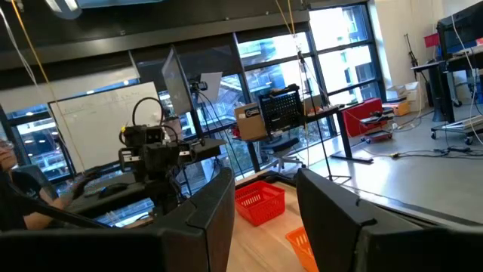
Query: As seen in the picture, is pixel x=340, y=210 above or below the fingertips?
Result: below
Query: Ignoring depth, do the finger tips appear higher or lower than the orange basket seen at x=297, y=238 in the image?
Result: higher
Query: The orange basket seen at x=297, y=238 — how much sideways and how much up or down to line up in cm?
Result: 7.8 cm right; 26.0 cm down
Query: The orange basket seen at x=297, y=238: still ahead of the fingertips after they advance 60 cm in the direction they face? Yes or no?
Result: no
